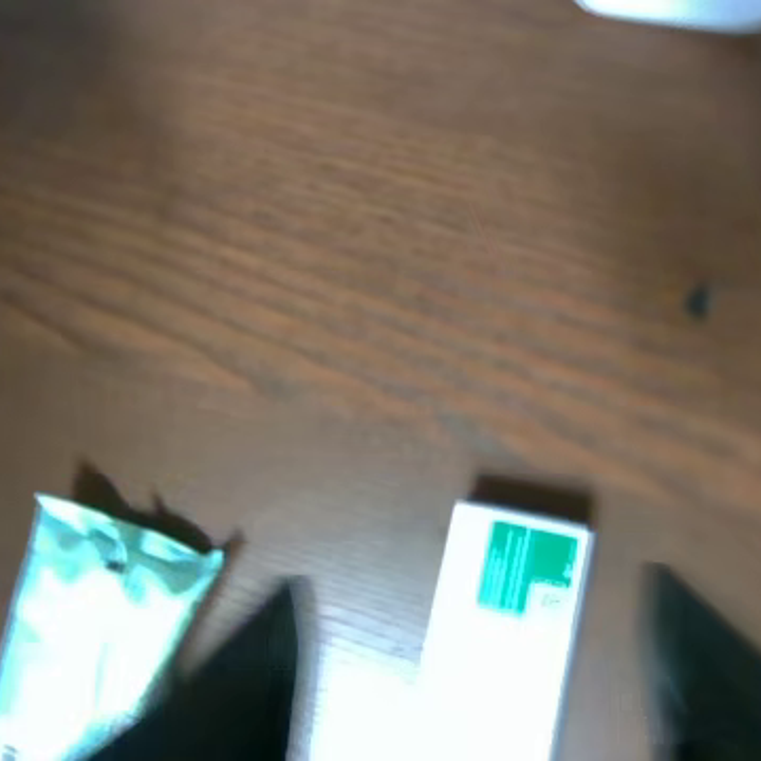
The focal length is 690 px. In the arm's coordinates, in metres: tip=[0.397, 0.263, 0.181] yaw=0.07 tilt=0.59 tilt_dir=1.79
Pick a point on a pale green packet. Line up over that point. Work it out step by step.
Pale green packet: at (113, 584)
Going straight down, the gripper lands at: (506, 537)
Gap right in the image: about -0.156 m
Gap up in the image: about -0.021 m
Image right, in the arm's axes = (cos(yaw), sin(yaw)) = (cos(0.07), sin(0.07)) = (0.998, 0.070)
Image up, in the arm's axes = (-sin(yaw), cos(yaw)) = (-0.070, 0.998)
Move = gap right * image right + gap up * image up = -0.156 * (0.998, 0.070) + (-0.021) * (-0.070, 0.998) = (-0.154, -0.032) m
Target = tip + move = (0.397, 0.263) + (-0.154, -0.032) = (0.243, 0.231) m
Distance to move = sqrt((-0.154)^2 + (-0.032)^2) = 0.157 m
Lined up already (within 0.02 m)? 0.157 >= 0.02, so no
